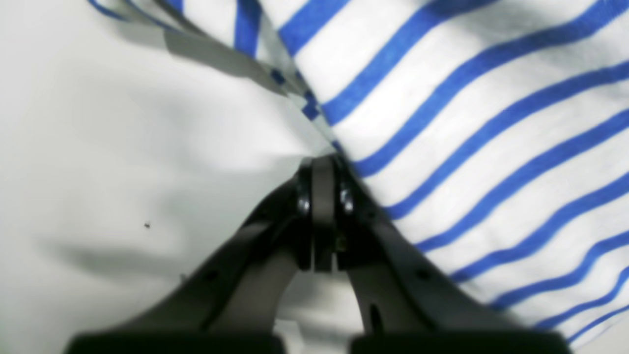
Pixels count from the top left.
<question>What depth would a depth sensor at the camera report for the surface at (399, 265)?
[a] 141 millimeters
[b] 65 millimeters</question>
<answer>[b]</answer>
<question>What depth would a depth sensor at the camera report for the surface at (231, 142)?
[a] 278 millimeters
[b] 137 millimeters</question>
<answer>[b]</answer>
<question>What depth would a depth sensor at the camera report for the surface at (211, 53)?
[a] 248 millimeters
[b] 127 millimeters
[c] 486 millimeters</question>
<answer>[b]</answer>
